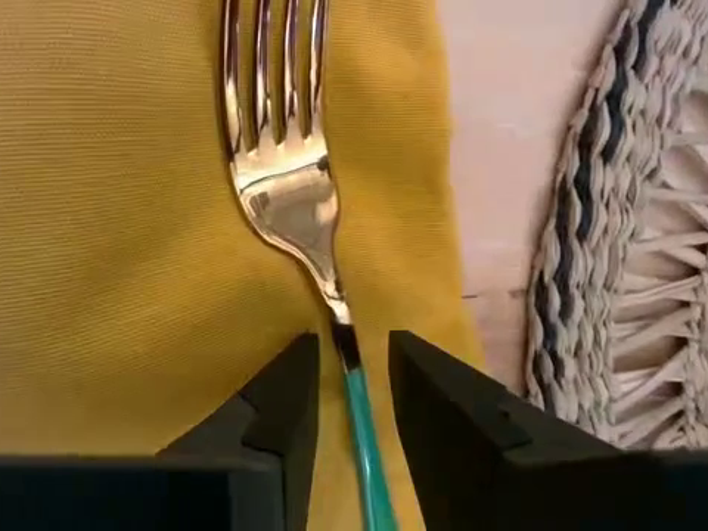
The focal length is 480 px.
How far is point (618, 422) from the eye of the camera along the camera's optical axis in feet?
0.53

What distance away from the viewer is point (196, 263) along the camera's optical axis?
0.10 m

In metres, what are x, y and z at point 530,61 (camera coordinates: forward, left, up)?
(0.130, -0.046, 0.054)

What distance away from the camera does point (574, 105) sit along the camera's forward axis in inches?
5.44

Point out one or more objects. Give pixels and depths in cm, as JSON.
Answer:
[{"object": "fork", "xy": [285, 192], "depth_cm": 10.4}, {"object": "yellow napkin", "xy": [30, 221], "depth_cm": 8.6}]

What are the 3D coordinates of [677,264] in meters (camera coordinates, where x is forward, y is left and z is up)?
(0.161, -0.103, 0.000)

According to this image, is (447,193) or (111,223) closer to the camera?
(111,223)

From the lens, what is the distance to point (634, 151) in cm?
14.4

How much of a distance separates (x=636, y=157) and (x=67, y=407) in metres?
0.16

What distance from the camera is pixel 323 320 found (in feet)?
0.37

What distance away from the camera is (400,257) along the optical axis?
11.9cm

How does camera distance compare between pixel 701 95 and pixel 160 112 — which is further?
pixel 701 95

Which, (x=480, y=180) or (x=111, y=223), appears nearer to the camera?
(x=111, y=223)

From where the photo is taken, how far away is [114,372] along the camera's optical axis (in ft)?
0.32

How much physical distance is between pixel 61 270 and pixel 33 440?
3.8 centimetres

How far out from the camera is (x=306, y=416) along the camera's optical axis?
75 mm

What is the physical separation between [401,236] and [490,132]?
3.9 cm

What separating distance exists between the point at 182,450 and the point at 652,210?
15.0cm
